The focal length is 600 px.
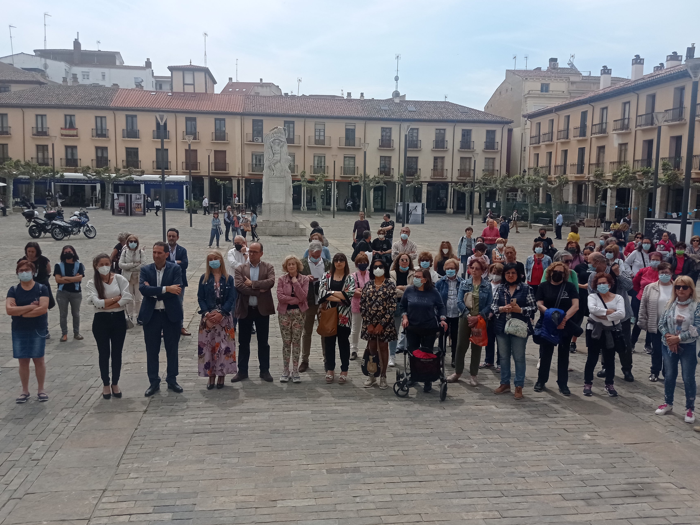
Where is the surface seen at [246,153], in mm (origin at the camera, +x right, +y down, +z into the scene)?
(-9591, -10079, 55900)

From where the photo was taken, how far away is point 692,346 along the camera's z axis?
20.7ft

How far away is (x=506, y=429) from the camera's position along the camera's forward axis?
603cm

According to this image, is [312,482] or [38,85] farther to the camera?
[38,85]

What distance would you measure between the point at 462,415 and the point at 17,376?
5309mm

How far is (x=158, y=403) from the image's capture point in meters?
6.53

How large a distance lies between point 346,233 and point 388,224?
16.1 metres

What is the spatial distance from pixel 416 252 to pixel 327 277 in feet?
13.3

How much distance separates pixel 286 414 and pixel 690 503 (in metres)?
3.66

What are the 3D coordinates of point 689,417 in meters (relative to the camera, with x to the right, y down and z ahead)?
(3.49, 1.59, 6.23)

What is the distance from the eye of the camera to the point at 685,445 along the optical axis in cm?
572

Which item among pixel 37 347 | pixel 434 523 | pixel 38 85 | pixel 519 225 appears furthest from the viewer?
pixel 38 85

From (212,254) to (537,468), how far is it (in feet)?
13.4

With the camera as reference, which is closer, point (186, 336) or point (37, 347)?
point (37, 347)

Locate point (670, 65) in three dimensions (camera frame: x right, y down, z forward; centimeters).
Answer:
(2233, -1372, 4191)

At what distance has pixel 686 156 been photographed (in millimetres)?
14215

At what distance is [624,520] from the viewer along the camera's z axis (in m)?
4.40

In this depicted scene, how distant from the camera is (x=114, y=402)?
21.4ft

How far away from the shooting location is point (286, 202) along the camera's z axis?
90.3ft

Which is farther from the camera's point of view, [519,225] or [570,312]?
[519,225]

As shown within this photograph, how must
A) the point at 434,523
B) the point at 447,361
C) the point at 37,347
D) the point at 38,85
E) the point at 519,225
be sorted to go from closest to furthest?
the point at 434,523 < the point at 37,347 < the point at 447,361 < the point at 519,225 < the point at 38,85

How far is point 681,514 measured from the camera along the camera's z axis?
4507 mm

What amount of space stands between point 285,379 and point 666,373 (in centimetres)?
425
